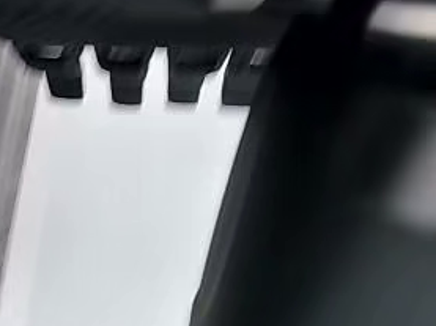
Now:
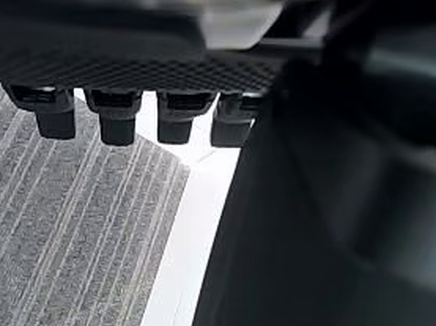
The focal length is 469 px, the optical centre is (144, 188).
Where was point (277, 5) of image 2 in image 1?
moved
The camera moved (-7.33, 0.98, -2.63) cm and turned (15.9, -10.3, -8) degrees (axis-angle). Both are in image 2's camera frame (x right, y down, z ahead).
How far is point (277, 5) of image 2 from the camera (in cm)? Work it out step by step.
In image 1: it moved, so can't triangulate
Estimated depth ≈ 5.0 cm
